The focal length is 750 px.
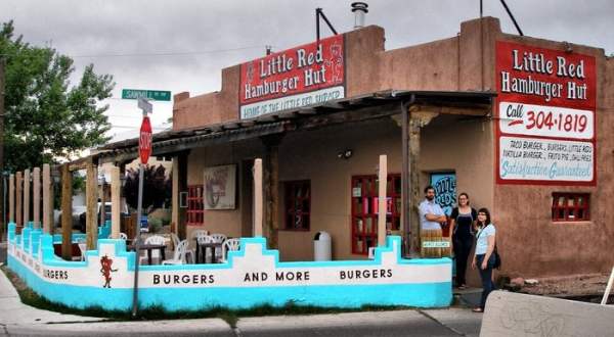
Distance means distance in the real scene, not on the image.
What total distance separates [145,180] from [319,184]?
2597 cm

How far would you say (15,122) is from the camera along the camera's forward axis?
1172 inches

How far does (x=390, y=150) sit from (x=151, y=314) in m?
5.79

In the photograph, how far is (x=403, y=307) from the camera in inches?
421

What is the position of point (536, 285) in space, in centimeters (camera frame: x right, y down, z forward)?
(378, 193, 1234)

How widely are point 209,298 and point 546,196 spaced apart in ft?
20.6

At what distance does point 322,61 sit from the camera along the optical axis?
15641 mm

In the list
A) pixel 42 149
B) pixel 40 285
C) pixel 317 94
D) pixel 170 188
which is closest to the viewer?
pixel 40 285

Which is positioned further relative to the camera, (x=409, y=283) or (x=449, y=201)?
(x=449, y=201)

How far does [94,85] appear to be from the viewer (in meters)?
31.7

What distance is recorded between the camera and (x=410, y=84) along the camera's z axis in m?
13.7

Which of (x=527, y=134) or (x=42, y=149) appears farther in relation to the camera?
(x=42, y=149)

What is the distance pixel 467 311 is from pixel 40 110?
23.5 metres

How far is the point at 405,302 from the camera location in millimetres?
10742

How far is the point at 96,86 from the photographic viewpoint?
3175cm

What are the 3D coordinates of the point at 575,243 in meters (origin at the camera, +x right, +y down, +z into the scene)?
(4.82, 1.35, 13.46)

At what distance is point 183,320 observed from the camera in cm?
1010

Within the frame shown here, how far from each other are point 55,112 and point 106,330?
22.2 m

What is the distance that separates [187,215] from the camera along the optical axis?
2162cm

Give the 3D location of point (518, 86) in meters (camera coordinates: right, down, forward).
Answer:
(3.56, -1.39, 12.63)

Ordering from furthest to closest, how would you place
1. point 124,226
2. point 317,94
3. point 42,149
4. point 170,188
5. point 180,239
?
point 170,188, point 42,149, point 124,226, point 180,239, point 317,94

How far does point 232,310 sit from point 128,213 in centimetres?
2452

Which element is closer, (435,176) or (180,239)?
(435,176)
